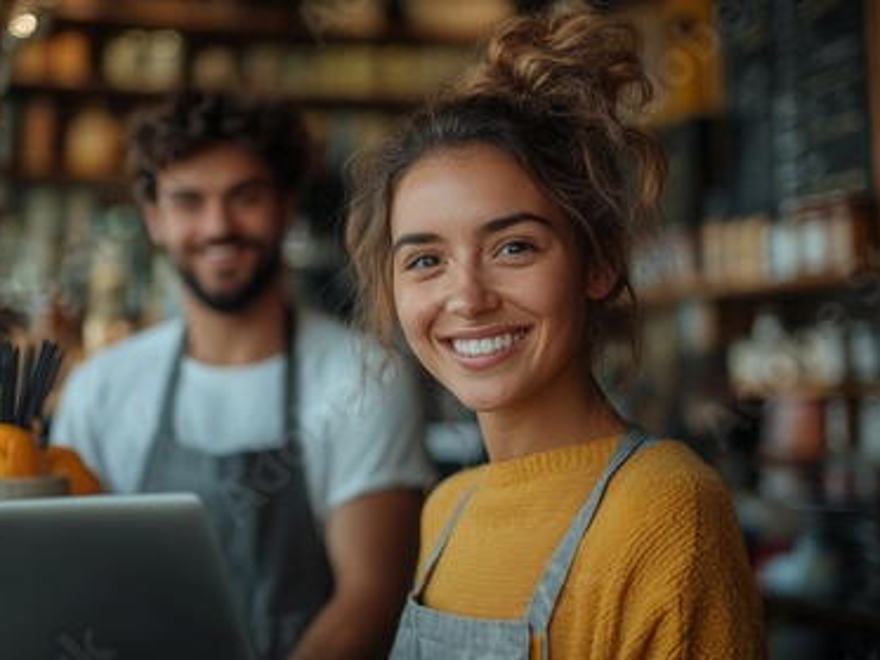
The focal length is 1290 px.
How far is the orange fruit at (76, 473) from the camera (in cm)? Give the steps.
Endpoints: (46, 447), (94, 494)
Physical size ≈ 7.8 cm
Apparent size = √((94 - 46)² + (494 - 447)²) = 67 px
Distance = focal length × physical size / apparent size = 1290 × 7.8 / 67 = 150.2 cm
